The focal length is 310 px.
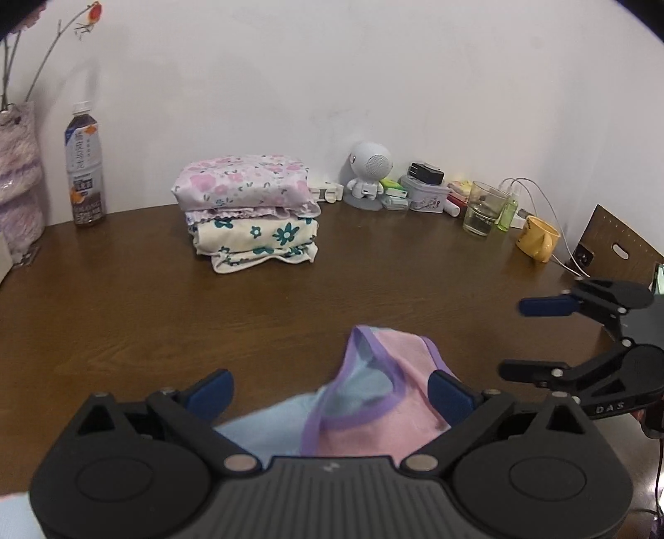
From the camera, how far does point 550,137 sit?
750 millimetres

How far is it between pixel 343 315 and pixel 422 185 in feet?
1.415

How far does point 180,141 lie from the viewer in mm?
437

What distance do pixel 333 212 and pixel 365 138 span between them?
0.187 meters

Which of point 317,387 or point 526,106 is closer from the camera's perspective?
point 317,387

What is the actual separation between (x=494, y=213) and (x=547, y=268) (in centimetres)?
18.4

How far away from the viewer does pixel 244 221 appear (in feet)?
1.157

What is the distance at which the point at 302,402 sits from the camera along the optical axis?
229 mm

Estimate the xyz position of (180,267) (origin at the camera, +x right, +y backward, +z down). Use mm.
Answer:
(-186, -347, -40)

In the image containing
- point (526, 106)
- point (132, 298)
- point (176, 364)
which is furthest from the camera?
point (526, 106)

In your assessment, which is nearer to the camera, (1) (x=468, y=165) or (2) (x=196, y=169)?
(2) (x=196, y=169)

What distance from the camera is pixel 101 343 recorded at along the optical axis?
0.234 m

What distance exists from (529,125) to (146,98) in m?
0.998

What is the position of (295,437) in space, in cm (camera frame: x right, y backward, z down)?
(-2.5, -19.9, 9.5)

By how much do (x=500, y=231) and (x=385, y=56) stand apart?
1.650 feet

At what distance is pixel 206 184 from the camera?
0.311m

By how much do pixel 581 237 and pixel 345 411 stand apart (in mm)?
1365

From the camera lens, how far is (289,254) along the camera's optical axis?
389 millimetres

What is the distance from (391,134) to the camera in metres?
0.589

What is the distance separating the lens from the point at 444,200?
664mm

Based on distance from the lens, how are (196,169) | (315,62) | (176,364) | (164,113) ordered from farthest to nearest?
(315,62)
(164,113)
(196,169)
(176,364)

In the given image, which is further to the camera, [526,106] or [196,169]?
[526,106]

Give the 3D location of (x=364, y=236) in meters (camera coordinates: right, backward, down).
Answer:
(0.053, -0.496, -0.105)
